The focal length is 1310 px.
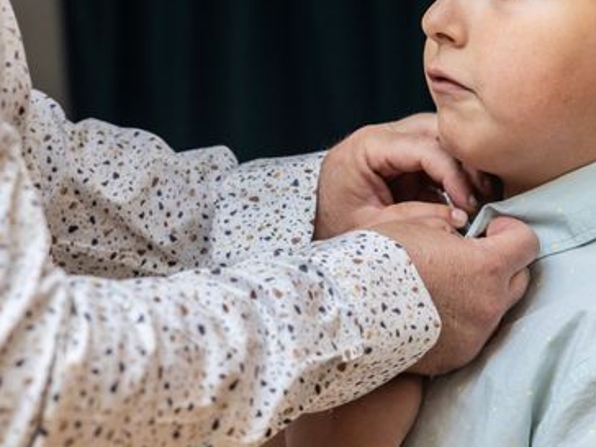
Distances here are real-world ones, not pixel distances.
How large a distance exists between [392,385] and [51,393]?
394mm

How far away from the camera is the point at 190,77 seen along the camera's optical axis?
2533 millimetres

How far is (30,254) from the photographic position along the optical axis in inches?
27.0

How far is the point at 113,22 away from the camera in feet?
8.87

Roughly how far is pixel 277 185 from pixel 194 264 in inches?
3.9

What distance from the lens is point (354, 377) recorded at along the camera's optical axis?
83 cm

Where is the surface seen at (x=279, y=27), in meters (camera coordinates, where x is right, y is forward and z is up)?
(-0.03, 2.41, 0.36)

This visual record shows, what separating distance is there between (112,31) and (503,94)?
1.82 m

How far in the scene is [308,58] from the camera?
2.33 m

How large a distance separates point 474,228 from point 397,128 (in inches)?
4.3

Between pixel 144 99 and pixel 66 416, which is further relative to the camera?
pixel 144 99

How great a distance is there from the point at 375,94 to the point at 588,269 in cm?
124

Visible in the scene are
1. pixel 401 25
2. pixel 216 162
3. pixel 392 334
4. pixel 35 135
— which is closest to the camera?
pixel 392 334

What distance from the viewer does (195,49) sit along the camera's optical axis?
8.28ft

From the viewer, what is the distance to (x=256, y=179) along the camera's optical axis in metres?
1.14

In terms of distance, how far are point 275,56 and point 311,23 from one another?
0.13m

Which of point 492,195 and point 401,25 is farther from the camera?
point 401,25

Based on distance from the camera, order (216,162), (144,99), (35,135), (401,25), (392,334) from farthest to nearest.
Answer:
(144,99) > (401,25) > (216,162) > (35,135) > (392,334)

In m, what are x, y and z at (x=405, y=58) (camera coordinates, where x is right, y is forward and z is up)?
(0.17, 2.13, 0.27)

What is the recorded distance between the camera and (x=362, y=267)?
0.84 m

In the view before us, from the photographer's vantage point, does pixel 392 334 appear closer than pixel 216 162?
Yes

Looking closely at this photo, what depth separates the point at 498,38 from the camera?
0.99 meters

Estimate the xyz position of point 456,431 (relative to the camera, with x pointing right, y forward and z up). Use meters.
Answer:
(0.12, 1.01, -0.16)
